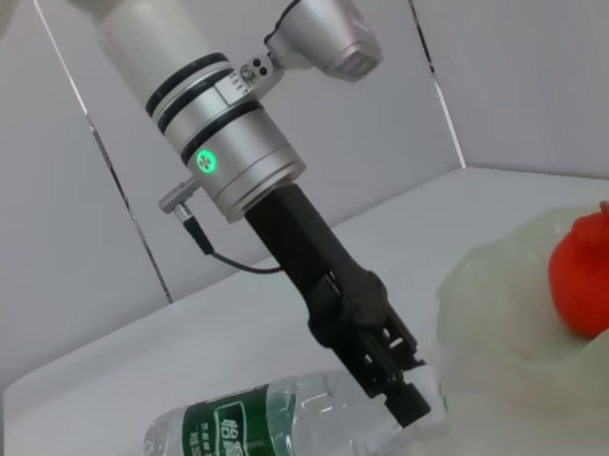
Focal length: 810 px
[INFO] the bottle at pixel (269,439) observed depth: 46 centimeters
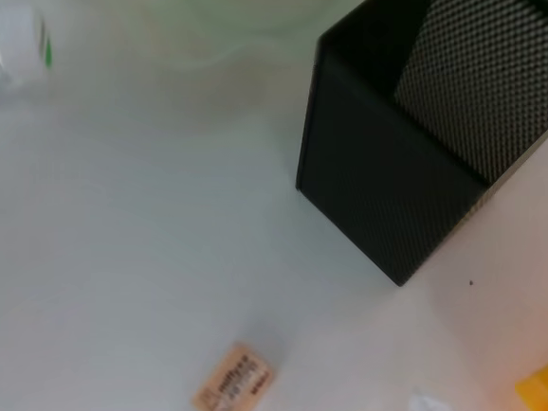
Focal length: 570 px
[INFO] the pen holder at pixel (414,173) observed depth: 19 centimeters
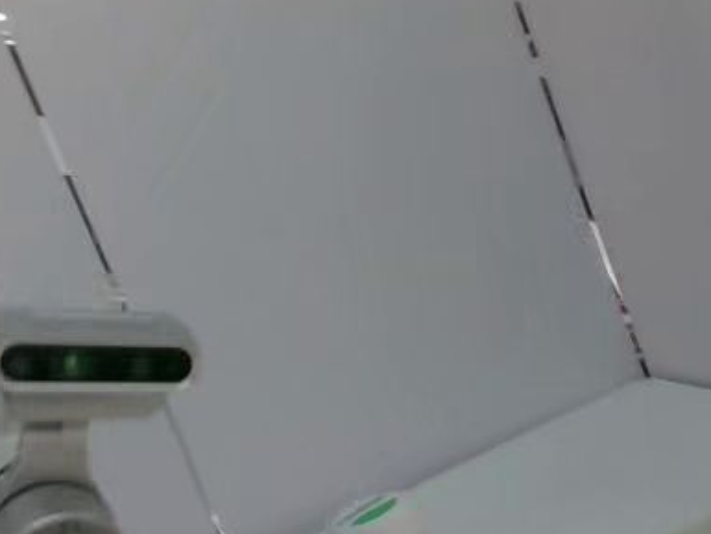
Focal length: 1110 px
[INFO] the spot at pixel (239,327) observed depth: 92 centimeters
